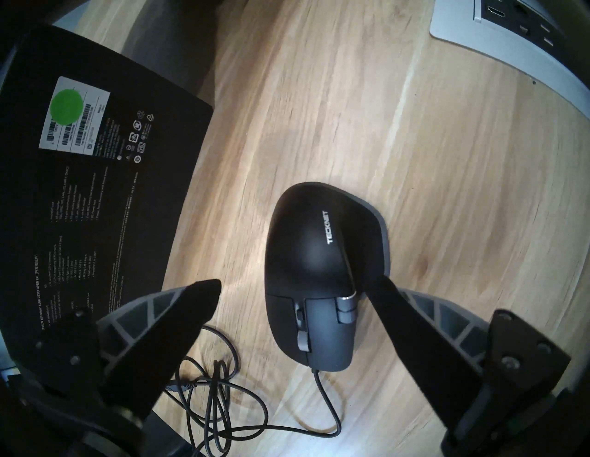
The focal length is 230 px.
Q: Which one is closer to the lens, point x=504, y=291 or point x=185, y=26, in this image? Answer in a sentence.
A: Point x=504, y=291 is closer to the camera.
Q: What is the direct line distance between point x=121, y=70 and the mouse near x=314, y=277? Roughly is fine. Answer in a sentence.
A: That's roughly 16 cm.
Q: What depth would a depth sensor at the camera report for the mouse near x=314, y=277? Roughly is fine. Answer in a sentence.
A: The mouse near x=314, y=277 sits about 11 cm away.
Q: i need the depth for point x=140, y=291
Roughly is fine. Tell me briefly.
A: Close to 19 cm.
